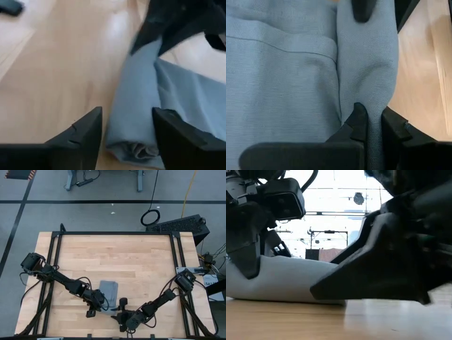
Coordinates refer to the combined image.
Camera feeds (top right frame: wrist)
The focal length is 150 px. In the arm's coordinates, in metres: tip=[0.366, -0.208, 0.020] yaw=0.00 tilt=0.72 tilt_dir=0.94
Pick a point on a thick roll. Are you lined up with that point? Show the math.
Thick roll: pixel (367, 62)
Going straight down, the gripper lands at: (360, 114)
Error right in the image ≈ -0.008 m, ignoring height (the point only appears right of the landing spot because of the viewpoint)
Error up in the image ≈ 0.034 m
Image right, in the arm's axes = (cos(yaw), sin(yaw)) = (cos(0.00), sin(0.00)) = (1.000, 0.000)
Image up, in the arm's axes = (-sin(yaw), cos(yaw)) = (0.000, 1.000)
Move = error right × image right + error up × image up = -0.008 × (1.000, 0.000) + 0.034 × (0.000, 1.000) = (-0.008, 0.034) m
New position = tip + move = (0.366, -0.208) + (-0.008, 0.034) = (0.358, -0.174) m
Distance to move = √((-0.008)² + 0.034²) = 0.035 m
Lined up (within 0.02 m)? 0.035 ≥ 0.02, so no
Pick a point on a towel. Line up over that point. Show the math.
Towel: pixel (370, 101)
Going straight down, the gripper lands at: (360, 114)
Error right in the image ≈ -0.010 m, ignoring height (the point only appears right of the landing spot because of the viewpoint)
Error up in the image ≈ 0.006 m
Image right, in the arm's axes = (cos(yaw), sin(yaw)) = (cos(0.00), sin(0.00)) = (1.000, 0.000)
Image up, in the arm's axes = (-sin(yaw), cos(yaw)) = (0.000, 1.000)
Move = error right × image right + error up × image up = -0.010 × (1.000, 0.000) + 0.006 × (0.000, 1.000) = (-0.010, 0.006) m
New position = tip + move = (0.366, -0.208) + (-0.010, 0.006) = (0.356, -0.202) m
Distance to move = √((-0.010)² + 0.006²) = 0.012 m
Lined up to begin with (within 0.02 m)? 0.012 < 0.02, so yes
